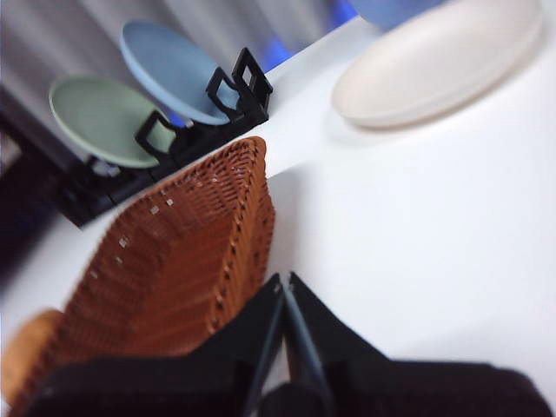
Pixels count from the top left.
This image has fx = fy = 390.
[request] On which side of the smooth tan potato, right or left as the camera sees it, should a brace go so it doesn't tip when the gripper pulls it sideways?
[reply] right
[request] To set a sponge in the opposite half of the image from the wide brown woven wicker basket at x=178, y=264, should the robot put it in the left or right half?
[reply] right
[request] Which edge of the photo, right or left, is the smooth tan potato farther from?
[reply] right
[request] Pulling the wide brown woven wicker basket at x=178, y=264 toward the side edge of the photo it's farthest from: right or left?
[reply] right
